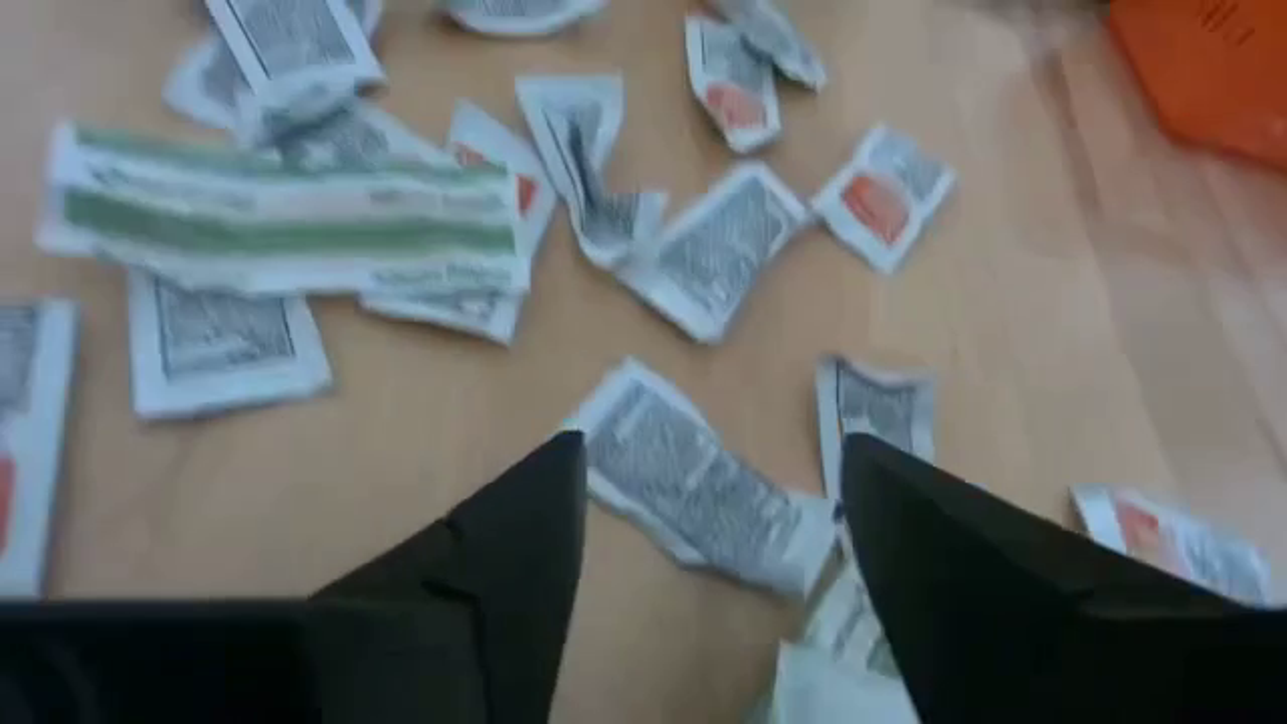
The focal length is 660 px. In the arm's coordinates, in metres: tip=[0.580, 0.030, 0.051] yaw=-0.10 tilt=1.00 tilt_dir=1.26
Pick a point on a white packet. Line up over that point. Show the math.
White packet: at (739, 525)
Going straight down, the gripper lands at: (642, 542)
Offset right in the image ≈ 0.021 m
Offset up in the image ≈ 0.006 m
Image right, in the arm's axes = (cos(yaw), sin(yaw)) = (cos(-0.10), sin(-0.10)) = (0.995, -0.100)
Image up, in the arm's axes = (-sin(yaw), cos(yaw)) = (0.100, 0.995)
Move = offset right · image right + offset up · image up = 0.021 · (0.995, -0.100) + 0.006 · (0.100, 0.995) = (0.021, 0.004) m
New position = tip + move = (0.580, 0.030) + (0.021, 0.004) = (0.601, 0.034) m
Length of the move = √(0.021² + 0.004²) = 0.021 m
Already lined up (within 0.02 m)? 0.021 ≥ 0.02, so no
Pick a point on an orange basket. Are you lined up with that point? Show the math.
Orange basket: at (1203, 47)
Going straight down, the gripper lands at: (642, 542)
Offset right in the image ≈ 0.219 m
Offset up in the image ≈ 0.212 m
Image right, in the arm's axes = (cos(yaw), sin(yaw)) = (cos(-0.10), sin(-0.10)) = (0.995, -0.100)
Image up, in the arm's axes = (-sin(yaw), cos(yaw)) = (0.100, 0.995)
Move = offset right · image right + offset up · image up = 0.219 · (0.995, -0.100) + 0.212 · (0.100, 0.995) = (0.239, 0.189) m
New position = tip + move = (0.580, 0.030) + (0.239, 0.189) = (0.819, 0.219) m
Length of the move = √(0.239² + 0.189²) = 0.305 m
Lined up (within 0.02 m)? 0.305 ≥ 0.02, so no
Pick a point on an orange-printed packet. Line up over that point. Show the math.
Orange-printed packet: at (1151, 531)
Going straight down, the gripper lands at: (642, 542)
Offset right in the image ≈ 0.146 m
Offset up in the image ≈ 0.019 m
Image right, in the arm's axes = (cos(yaw), sin(yaw)) = (cos(-0.10), sin(-0.10)) = (0.995, -0.100)
Image up, in the arm's axes = (-sin(yaw), cos(yaw)) = (0.100, 0.995)
Move = offset right · image right + offset up · image up = 0.146 · (0.995, -0.100) + 0.019 · (0.100, 0.995) = (0.147, 0.004) m
New position = tip + move = (0.580, 0.030) + (0.147, 0.004) = (0.727, 0.034) m
Length of the move = √(0.147² + 0.004²) = 0.147 m
Already lined up (within 0.02 m)? 0.147 ≥ 0.02, so no
